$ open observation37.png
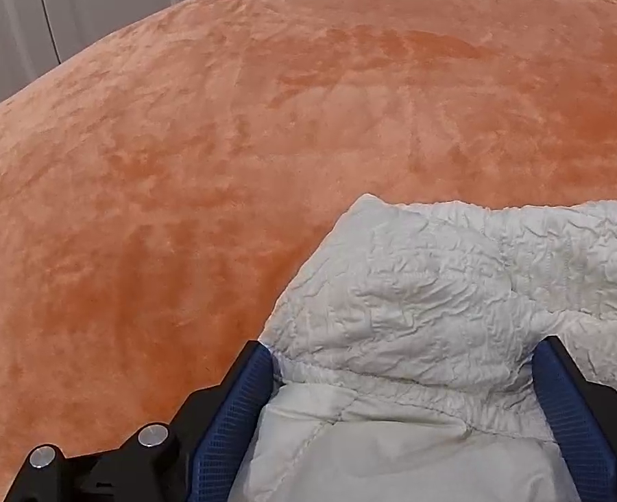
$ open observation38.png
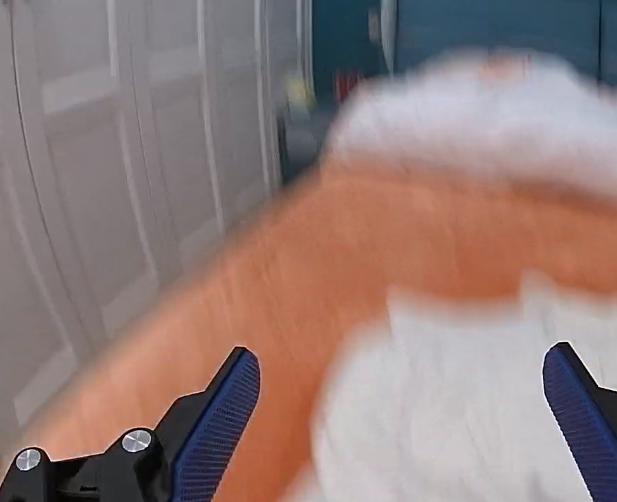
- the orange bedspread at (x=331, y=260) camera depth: 0.70 m
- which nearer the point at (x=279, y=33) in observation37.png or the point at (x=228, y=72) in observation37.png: the point at (x=228, y=72) in observation37.png
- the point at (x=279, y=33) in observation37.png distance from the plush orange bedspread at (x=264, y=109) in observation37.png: 0.10 m
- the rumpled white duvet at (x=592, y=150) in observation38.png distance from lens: 0.77 m
